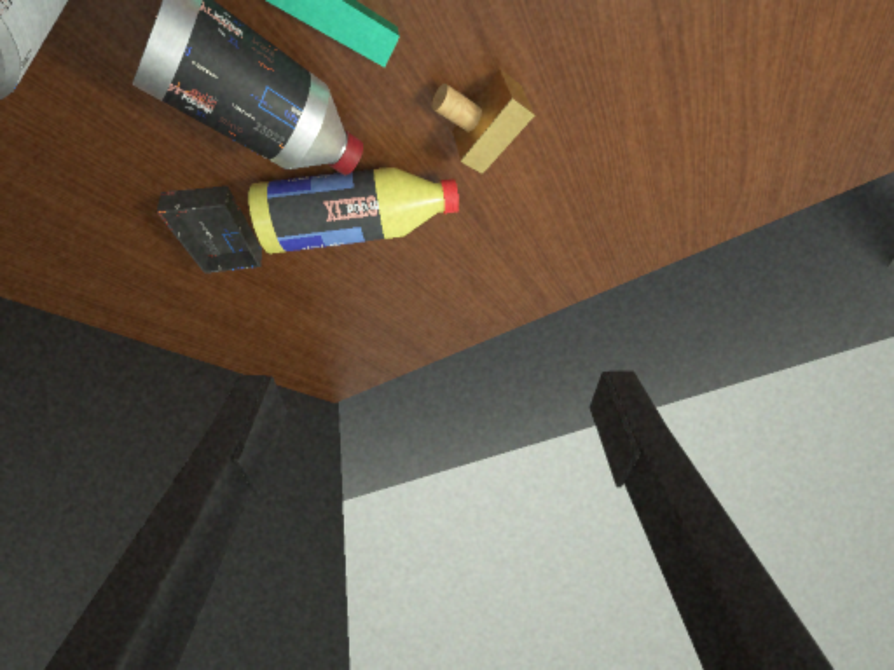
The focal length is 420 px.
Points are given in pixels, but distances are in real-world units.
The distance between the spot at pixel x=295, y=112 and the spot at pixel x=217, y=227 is 0.20 meters.
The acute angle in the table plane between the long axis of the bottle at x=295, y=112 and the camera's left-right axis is 46°.
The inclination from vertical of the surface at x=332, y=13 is 90°.
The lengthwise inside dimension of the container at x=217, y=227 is 0.08 meters.
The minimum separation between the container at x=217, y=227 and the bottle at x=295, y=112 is 0.08 meters.
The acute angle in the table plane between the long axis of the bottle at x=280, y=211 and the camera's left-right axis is 0°.
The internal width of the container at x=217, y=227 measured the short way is 0.05 meters.
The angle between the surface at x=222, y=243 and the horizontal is 1°.
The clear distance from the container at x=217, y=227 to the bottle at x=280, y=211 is 0.03 meters.
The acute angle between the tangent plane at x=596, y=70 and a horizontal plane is 0°.
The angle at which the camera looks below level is 29°.
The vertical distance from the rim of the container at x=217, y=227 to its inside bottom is 0.02 meters.
